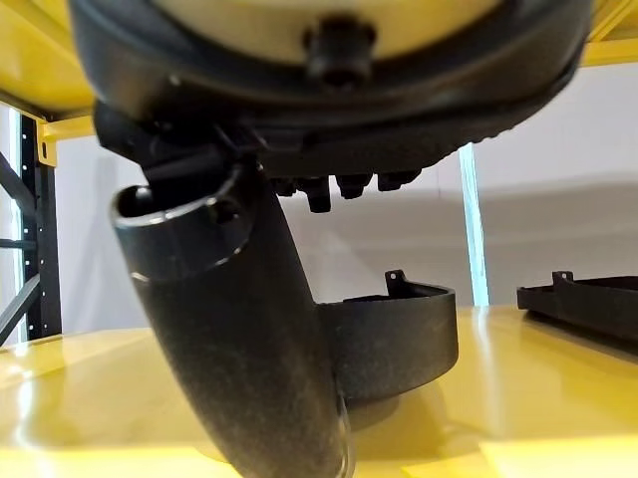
Find which of point (59, 27) and point (267, 185) lies farther from the camera. Use a full sentence.
Answer:
Comparing how far point (59, 27) and point (267, 185) are from the camera, the farther is point (59, 27).
For this image, determine the depth of point (413, 394). Use a full sentence.
Answer:
From the lens, point (413, 394) is about 15.2 cm away.
Under 7.8 cm from the camera, point (451, 306)?
Answer:
nope
Point (187, 346) closer than 3 cm to the lens?
Answer:
nope
